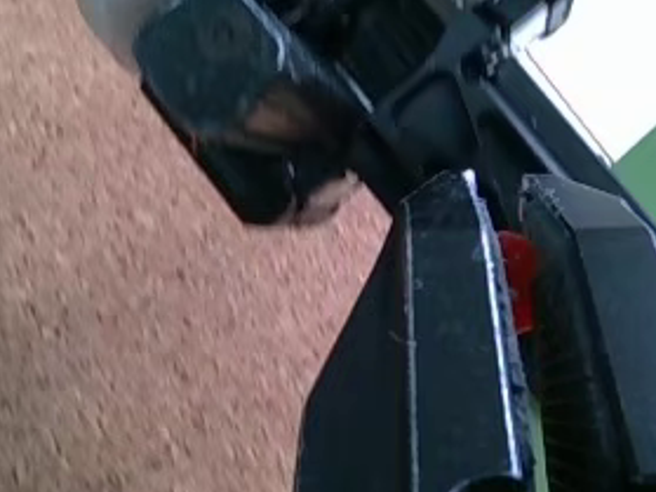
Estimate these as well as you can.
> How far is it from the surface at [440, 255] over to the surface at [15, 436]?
Straight line: 116 millimetres.
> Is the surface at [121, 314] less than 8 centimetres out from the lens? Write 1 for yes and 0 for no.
0
